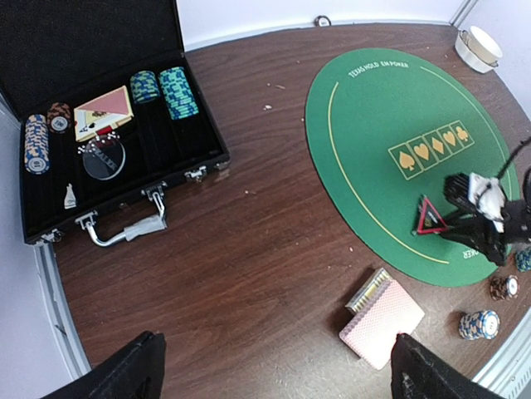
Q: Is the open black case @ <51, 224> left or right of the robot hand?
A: Left.
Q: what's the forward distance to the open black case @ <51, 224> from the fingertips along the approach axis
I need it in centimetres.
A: 17.3cm.
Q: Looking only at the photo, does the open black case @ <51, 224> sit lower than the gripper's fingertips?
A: No.
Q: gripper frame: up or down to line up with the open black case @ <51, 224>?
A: Down.
